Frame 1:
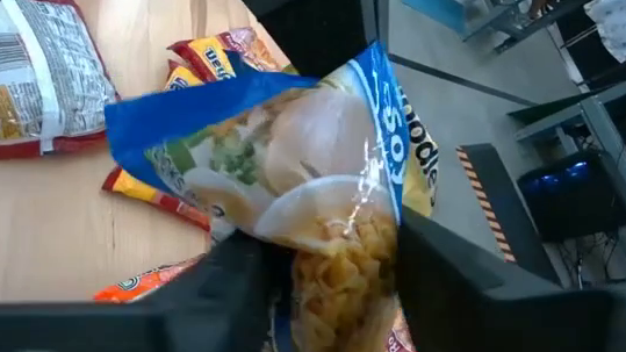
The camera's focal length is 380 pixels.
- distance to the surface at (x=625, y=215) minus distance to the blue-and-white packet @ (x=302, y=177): 85.6 inches
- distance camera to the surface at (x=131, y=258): 11.3 inches
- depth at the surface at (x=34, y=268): 9.8 inches
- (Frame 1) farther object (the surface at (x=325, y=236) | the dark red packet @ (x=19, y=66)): the dark red packet @ (x=19, y=66)
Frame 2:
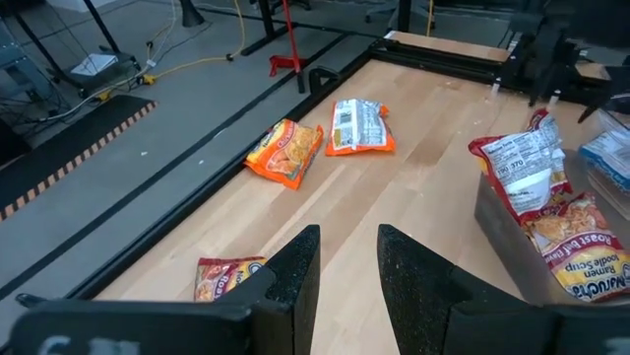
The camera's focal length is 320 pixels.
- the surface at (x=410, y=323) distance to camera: 3.0 inches
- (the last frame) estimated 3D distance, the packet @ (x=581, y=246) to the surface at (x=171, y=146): 83.8 inches
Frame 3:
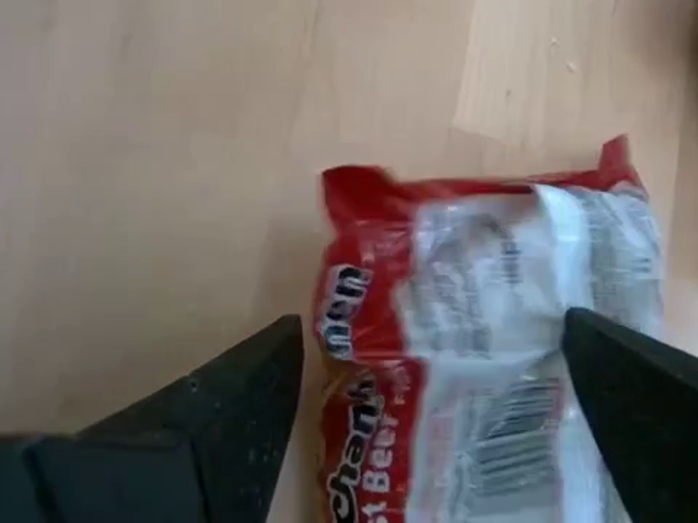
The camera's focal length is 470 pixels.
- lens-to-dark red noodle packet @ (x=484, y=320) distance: 3.9 inches
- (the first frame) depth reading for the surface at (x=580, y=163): 93.3 inches
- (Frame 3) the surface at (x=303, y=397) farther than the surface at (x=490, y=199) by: 0.9 inches
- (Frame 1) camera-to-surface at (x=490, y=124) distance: 105.7 inches
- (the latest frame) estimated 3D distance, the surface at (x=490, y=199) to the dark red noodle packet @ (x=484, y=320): 1.0 inches
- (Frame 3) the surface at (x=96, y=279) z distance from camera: 4.4 inches
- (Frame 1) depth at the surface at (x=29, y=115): 9.8 inches
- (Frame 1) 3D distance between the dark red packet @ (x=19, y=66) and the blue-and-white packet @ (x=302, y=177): 10.8 inches
